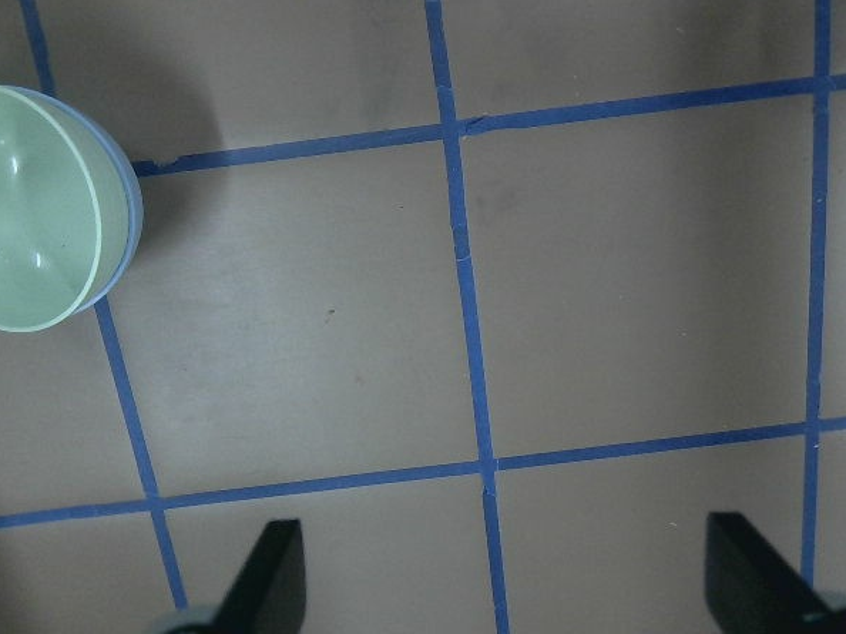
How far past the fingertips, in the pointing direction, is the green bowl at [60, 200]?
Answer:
Around 26.9 cm forward.
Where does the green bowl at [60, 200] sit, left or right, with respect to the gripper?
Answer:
The green bowl at [60, 200]? left.
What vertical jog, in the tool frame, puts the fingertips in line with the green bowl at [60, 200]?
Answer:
Go 8.7 cm up.
